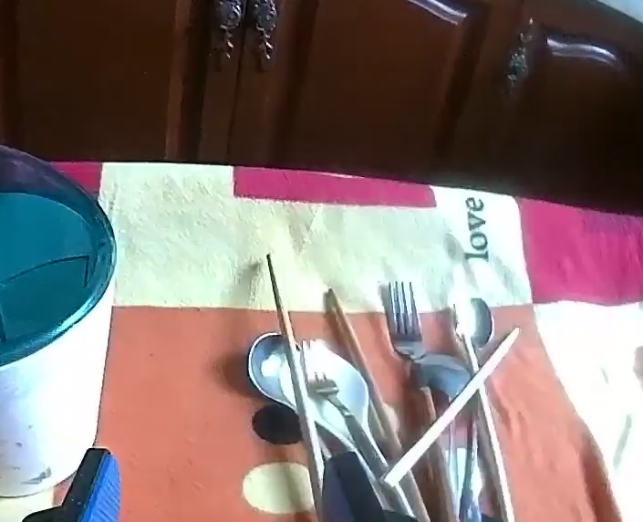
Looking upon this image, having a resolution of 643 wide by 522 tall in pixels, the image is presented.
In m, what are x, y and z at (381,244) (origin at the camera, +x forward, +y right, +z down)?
(0.422, 0.045, -0.013)

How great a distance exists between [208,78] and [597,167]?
726mm

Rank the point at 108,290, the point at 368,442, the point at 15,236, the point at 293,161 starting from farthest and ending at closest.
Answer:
the point at 293,161 → the point at 368,442 → the point at 15,236 → the point at 108,290

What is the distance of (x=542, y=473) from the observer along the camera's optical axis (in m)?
0.320

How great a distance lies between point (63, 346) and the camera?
0.180 metres

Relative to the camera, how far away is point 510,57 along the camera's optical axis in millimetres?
815

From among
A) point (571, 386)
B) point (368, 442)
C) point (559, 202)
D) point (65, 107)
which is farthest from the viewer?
point (559, 202)

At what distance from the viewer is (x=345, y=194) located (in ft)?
1.385

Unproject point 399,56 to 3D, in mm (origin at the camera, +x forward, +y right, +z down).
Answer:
(783, 122, -299)

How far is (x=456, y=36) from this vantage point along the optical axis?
778 millimetres

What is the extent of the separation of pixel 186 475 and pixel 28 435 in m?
0.094

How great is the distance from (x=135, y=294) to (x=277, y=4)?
1.678 feet

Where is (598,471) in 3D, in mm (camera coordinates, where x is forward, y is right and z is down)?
(329, 194, 132)

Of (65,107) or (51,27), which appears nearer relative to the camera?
(51,27)

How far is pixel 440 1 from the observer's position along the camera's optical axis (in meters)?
0.741

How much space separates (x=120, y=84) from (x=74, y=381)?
618 millimetres

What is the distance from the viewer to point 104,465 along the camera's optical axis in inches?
3.91

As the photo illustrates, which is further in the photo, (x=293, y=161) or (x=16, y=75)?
(x=293, y=161)

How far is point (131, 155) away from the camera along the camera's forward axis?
789mm

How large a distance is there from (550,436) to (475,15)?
0.638 metres

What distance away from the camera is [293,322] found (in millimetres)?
371

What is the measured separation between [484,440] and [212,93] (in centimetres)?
60.6
